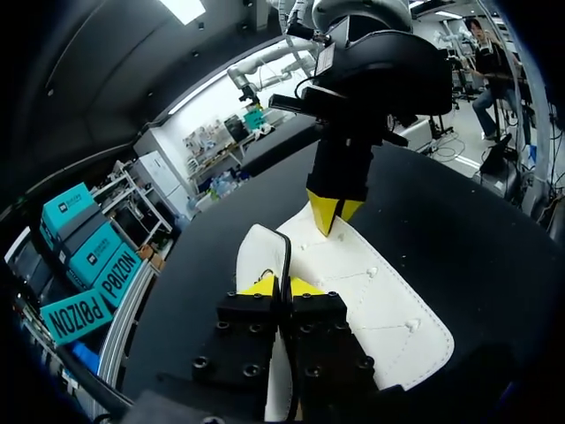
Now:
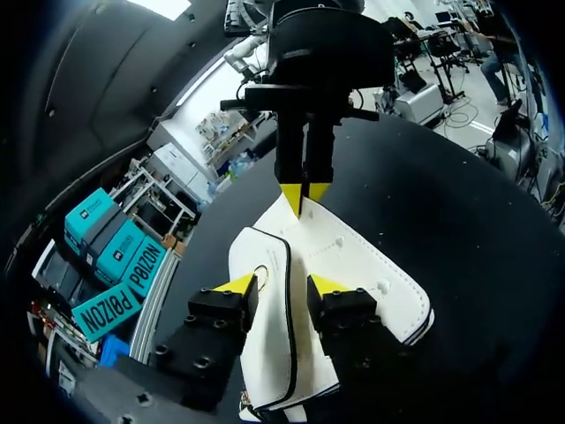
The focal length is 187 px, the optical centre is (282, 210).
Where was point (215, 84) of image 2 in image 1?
[211, 98]
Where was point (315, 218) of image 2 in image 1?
[345, 241]
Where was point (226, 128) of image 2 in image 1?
[213, 145]
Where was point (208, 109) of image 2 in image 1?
[199, 123]
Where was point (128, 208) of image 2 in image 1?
[107, 211]
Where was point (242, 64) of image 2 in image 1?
[243, 80]
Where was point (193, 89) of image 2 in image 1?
[187, 100]
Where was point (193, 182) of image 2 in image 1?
[174, 195]
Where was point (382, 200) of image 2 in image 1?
[399, 224]
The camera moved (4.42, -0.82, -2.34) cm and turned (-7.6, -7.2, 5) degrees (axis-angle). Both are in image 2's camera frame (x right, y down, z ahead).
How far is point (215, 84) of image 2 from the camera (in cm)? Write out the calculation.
Match in image 1: (211, 98)
Lens distortion: too large to triangulate
Depth by eye ≈ 381.4 cm
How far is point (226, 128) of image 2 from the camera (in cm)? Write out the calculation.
Match in image 1: (213, 145)
Lens distortion: too large to triangulate
Depth by eye ≈ 446.8 cm
